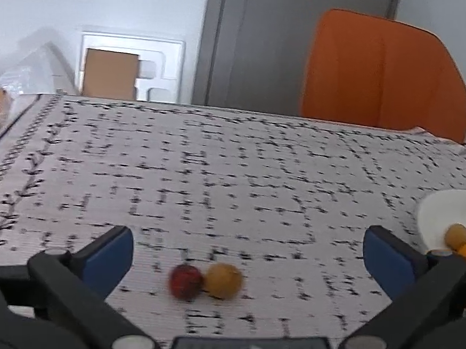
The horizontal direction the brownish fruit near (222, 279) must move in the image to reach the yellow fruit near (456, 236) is right.
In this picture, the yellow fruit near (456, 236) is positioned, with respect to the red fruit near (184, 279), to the right.
